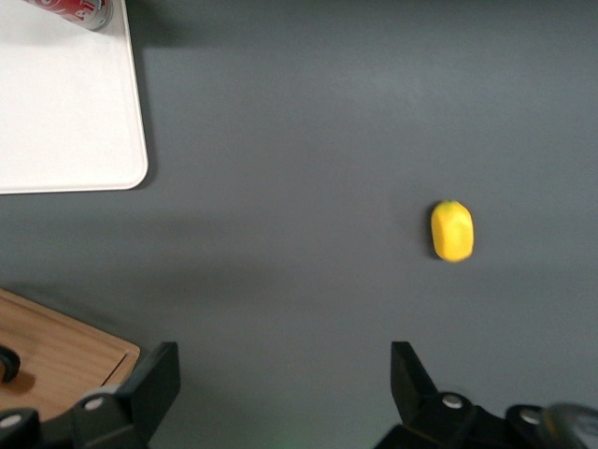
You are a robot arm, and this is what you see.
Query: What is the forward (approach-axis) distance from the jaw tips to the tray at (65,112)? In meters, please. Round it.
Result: 0.30 m.
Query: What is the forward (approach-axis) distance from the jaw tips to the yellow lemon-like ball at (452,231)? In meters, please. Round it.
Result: 0.30 m.
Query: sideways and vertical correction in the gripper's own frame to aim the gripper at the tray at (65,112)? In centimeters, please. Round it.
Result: 28 cm to the left; 15 cm up.
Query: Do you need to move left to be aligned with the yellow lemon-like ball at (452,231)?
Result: No.
